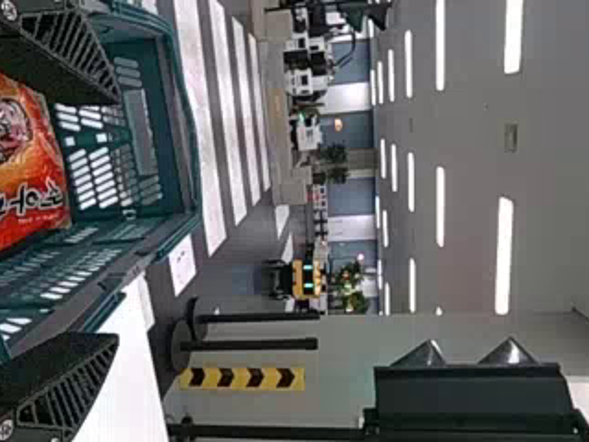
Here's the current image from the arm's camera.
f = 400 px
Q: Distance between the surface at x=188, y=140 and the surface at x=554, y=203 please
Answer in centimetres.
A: Looks like 345.4 centimetres.
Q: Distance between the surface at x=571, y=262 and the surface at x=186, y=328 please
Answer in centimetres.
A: Looks like 275.8 centimetres.
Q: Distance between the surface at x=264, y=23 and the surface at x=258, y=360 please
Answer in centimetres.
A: Looks like 505.0 centimetres.
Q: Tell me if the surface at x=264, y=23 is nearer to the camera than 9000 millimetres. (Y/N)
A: Y
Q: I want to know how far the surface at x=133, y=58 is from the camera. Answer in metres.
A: I'd estimate 0.396 metres.
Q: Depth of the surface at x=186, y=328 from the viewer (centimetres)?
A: 255.5 centimetres, roughly.
